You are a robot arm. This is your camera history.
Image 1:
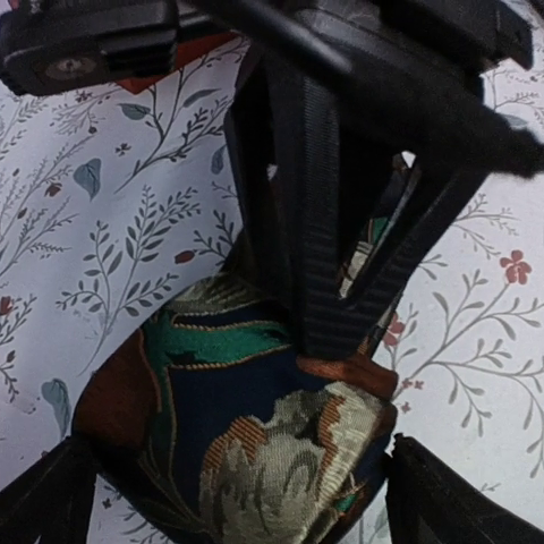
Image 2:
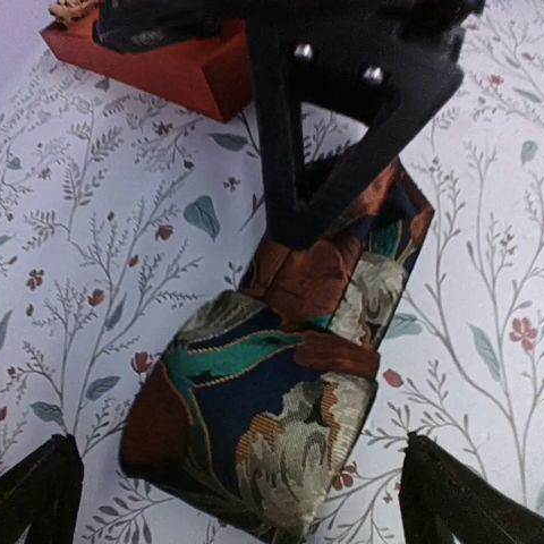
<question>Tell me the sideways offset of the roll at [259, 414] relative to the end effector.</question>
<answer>right 0.006 meters</answer>
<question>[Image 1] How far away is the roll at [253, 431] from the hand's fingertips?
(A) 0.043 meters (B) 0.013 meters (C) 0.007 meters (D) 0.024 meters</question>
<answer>D</answer>
